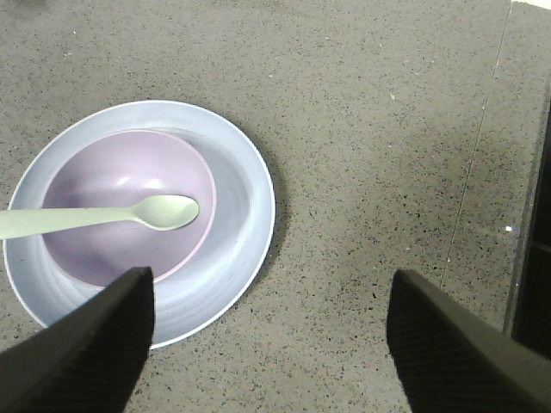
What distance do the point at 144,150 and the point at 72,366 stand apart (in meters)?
0.313

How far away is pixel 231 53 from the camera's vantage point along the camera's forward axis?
18.76 inches

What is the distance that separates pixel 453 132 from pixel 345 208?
0.139 m

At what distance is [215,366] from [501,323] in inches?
9.00

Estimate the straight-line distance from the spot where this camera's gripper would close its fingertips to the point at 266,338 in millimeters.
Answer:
237

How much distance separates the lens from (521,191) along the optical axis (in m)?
0.397

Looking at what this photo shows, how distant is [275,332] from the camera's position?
343 mm

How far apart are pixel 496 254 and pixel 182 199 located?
27.3cm

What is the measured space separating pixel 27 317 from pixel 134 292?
315 mm

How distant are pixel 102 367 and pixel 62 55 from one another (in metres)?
0.478

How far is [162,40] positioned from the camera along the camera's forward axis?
1.597 feet

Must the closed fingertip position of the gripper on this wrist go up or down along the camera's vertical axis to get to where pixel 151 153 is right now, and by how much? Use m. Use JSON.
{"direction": "up", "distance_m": 0.063}

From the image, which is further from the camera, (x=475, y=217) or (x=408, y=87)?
(x=408, y=87)

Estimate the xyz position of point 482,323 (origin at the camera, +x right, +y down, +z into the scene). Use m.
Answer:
(0.043, 0.028, 0.090)

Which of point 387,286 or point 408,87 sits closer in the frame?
point 387,286

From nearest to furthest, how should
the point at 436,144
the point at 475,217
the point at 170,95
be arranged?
the point at 475,217 < the point at 436,144 < the point at 170,95

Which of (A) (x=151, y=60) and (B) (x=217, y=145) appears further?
(A) (x=151, y=60)

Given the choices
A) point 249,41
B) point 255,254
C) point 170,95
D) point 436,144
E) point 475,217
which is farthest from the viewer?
point 249,41

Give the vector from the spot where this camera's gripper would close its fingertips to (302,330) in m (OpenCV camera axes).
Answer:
(0.021, 0.081, 0.223)

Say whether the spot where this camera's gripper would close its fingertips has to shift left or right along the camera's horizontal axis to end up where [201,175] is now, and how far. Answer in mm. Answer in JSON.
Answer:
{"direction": "left", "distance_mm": 61}

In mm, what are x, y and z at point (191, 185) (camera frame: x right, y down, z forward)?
(-73, -6, 372)

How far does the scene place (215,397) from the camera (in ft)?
1.062

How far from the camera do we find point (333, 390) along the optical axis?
0.325 meters

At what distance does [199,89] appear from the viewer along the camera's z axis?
454mm

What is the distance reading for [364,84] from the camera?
455mm

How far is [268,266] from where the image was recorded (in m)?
0.367

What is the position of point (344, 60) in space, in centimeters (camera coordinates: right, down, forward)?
(7.5, -14.4, 47.0)
